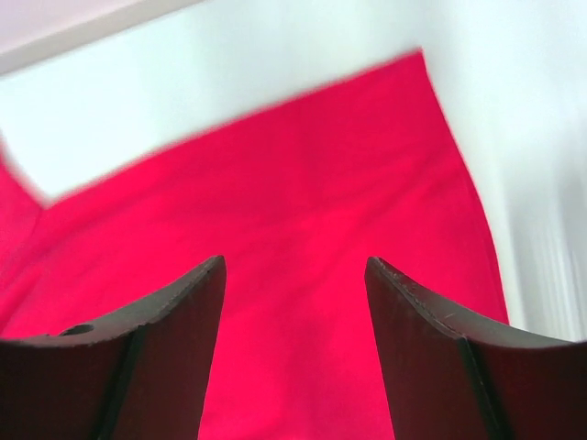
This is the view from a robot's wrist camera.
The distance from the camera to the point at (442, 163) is 12.7 in.
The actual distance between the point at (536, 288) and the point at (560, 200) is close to 3.2 in.
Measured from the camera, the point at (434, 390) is 3.0 in away.
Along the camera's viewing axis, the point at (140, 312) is 3.4 in out.
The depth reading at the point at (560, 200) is 12.2 in.
